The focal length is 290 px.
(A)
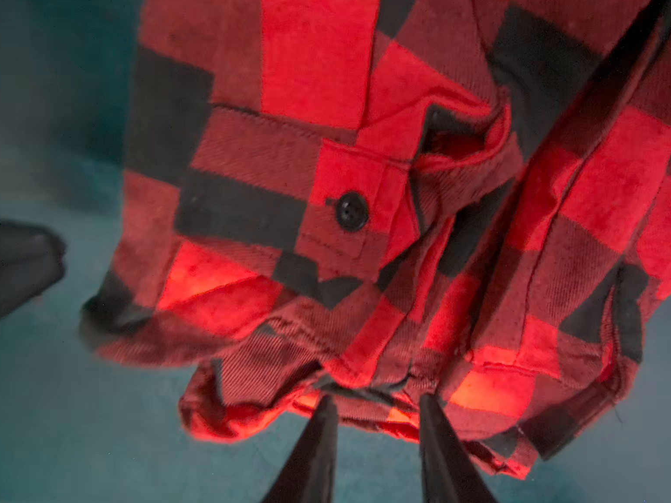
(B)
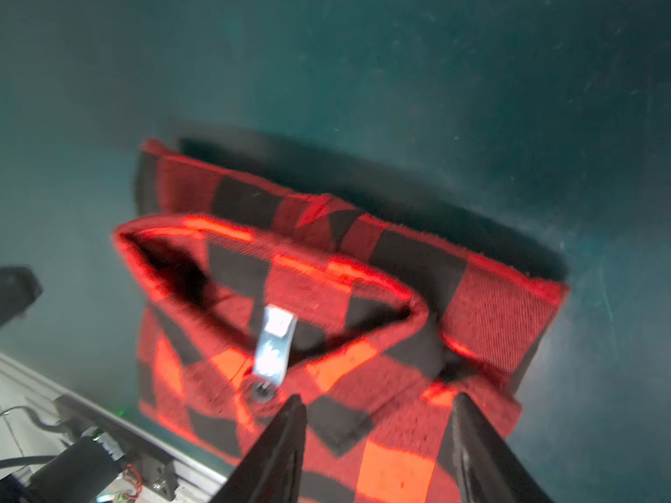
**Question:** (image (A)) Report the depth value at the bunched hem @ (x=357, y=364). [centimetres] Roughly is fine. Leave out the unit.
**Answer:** 11

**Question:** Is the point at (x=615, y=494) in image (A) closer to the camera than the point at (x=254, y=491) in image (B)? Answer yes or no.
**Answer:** no

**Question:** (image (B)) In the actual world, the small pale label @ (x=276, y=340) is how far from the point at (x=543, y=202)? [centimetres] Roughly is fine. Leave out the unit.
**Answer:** 15

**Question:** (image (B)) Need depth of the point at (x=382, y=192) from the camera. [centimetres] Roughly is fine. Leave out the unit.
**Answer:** 16

